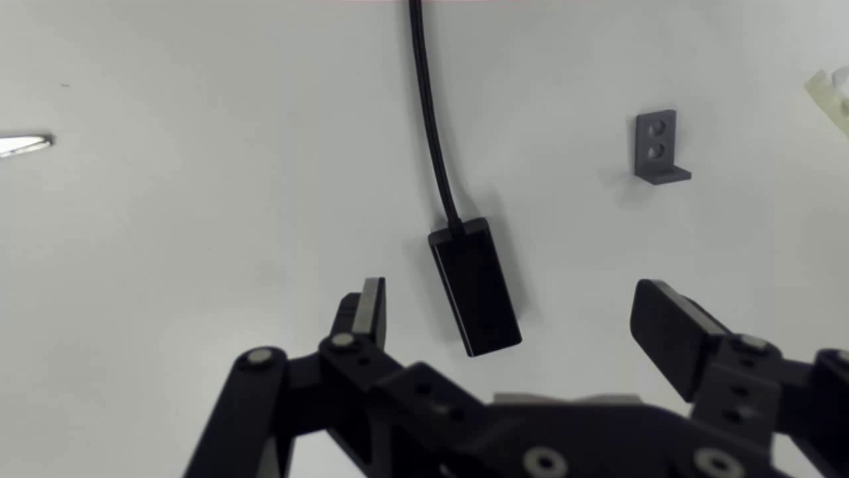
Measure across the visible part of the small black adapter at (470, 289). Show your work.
Real size ≈ 2.6 cm
Edge pixels: (448, 296), (504, 279)
Apparent size = √((504 - 448)² + (296 - 279)²) = 59 px
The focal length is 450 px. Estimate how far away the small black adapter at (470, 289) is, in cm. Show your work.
Distance = focal length · real size / apparent size = 450 · 2.6 / 59 = 19.8 cm
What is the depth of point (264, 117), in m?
0.19
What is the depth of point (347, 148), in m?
0.19
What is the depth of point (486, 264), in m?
0.20
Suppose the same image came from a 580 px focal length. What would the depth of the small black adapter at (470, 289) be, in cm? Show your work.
Distance = focal length · real size / apparent size = 580 · 2.6 / 59 = 25.6 cm
